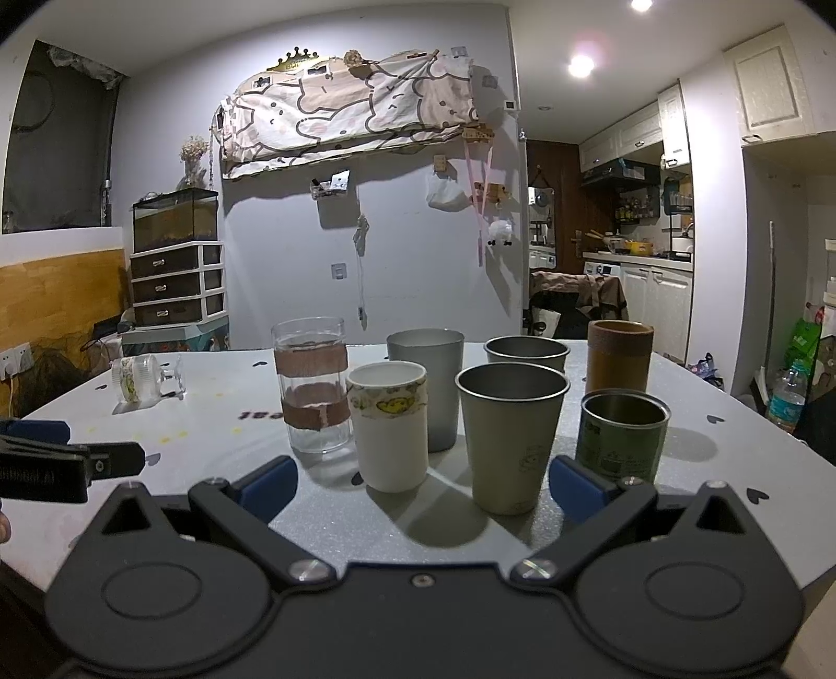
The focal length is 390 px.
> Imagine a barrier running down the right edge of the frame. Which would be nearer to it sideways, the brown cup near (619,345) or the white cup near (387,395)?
the brown cup
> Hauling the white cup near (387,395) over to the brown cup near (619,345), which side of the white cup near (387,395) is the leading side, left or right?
right
